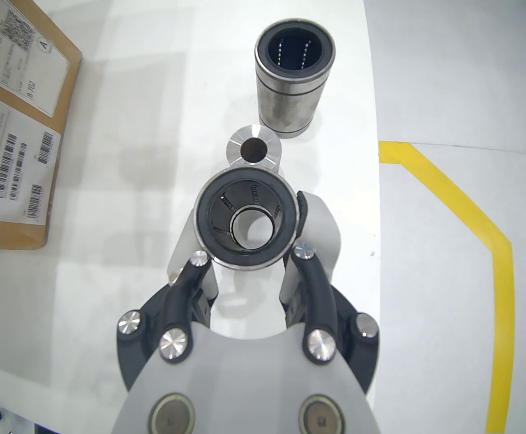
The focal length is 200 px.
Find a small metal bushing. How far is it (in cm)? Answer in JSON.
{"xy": [254, 148], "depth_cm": 13.4}
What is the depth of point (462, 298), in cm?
65.4
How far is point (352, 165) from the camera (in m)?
0.17
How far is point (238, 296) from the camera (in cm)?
16.8
